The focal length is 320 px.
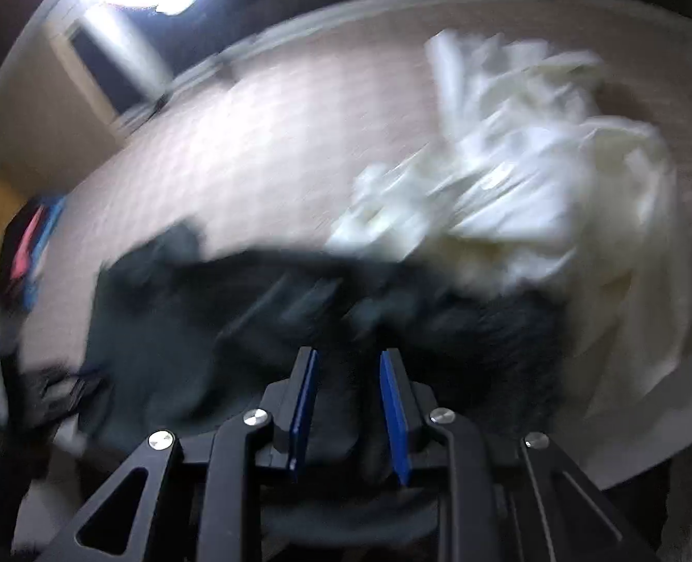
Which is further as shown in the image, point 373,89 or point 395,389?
point 373,89

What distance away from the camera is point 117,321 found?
1.099 ft

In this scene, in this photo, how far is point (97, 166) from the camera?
1.856 feet

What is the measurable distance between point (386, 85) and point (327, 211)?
0.19m

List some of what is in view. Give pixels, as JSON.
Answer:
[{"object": "shirt", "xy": [543, 187]}, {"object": "bunched trousers", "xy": [223, 321]}]

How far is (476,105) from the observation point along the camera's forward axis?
0.921 feet

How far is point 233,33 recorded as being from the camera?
1.532ft

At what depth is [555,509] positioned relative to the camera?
0.131 ft

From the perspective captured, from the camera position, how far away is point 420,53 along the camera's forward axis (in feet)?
1.14

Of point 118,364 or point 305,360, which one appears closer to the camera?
point 305,360

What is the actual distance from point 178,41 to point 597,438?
0.86 metres

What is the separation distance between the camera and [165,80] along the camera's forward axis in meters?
0.51

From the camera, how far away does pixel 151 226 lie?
379 millimetres

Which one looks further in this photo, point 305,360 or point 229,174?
point 229,174

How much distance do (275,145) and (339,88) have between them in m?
0.12

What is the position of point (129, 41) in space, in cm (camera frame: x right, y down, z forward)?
(-43.8, -47.9, 38.8)

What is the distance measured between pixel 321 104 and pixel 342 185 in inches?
5.76

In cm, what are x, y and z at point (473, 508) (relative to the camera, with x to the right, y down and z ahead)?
(2.4, 4.3, 4.6)
